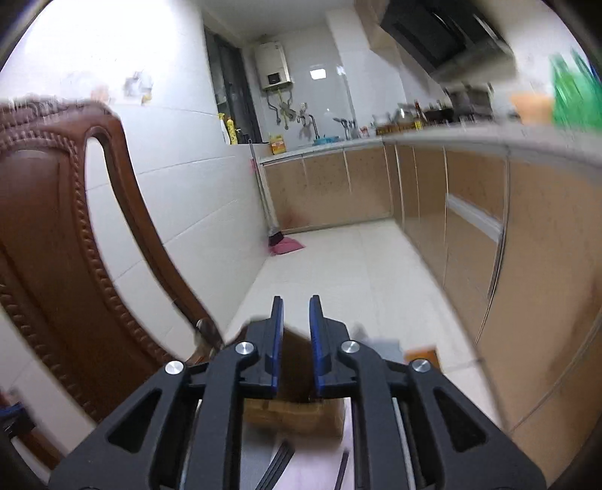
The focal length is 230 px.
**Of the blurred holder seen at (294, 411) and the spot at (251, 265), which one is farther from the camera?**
the spot at (251, 265)

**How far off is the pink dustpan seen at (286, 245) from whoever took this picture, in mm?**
~1987 millimeters

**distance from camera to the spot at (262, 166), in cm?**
~203.9 centimeters

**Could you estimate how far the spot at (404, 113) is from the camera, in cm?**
~157.7 centimeters

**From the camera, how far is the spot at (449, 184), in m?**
~0.778 meters

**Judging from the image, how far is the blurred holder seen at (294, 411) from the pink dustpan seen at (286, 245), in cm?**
~179.8 centimeters

